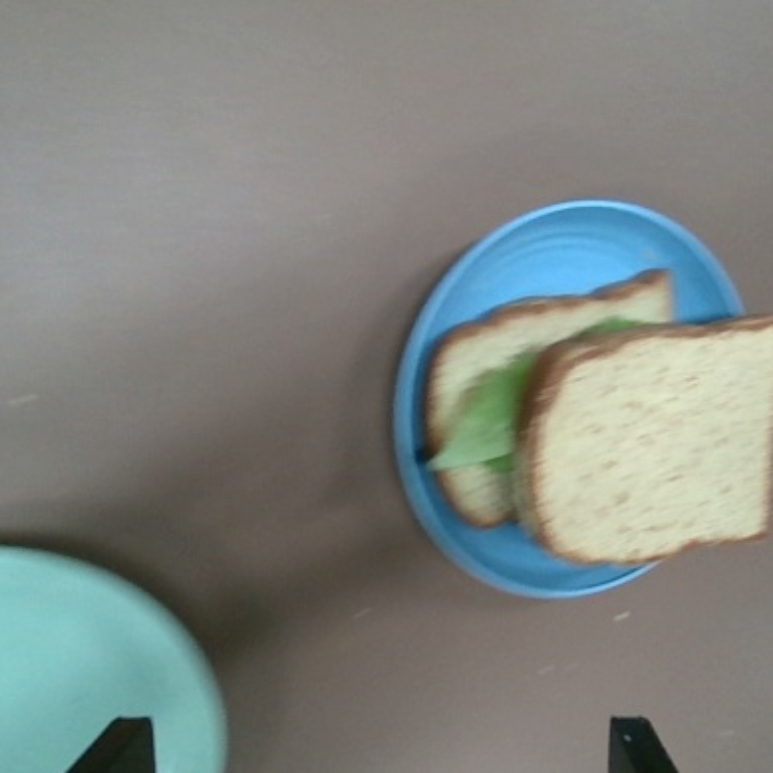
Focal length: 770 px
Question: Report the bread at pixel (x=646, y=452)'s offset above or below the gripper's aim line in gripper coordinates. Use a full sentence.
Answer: The TCP, moving up or down in gripper coordinates to center on the bread at pixel (x=646, y=452), needs to go 4.0 centimetres up.

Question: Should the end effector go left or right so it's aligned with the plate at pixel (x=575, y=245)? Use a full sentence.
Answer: The lateral correction needed for the plate at pixel (x=575, y=245) is to the right.

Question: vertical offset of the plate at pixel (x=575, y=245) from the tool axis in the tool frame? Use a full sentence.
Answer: For the arm to point straight at the plate at pixel (x=575, y=245), its up/down shift in the tool frame is 14.1 centimetres up.

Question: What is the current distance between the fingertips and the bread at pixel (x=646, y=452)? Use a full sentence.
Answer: The gap from the gripper tips to the bread at pixel (x=646, y=452) is around 22.9 centimetres.

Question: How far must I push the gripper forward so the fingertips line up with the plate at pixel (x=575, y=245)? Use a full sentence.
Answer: Depth-wise, along the approach, the plate at pixel (x=575, y=245) lies in front of the fingers by 23.8 centimetres.

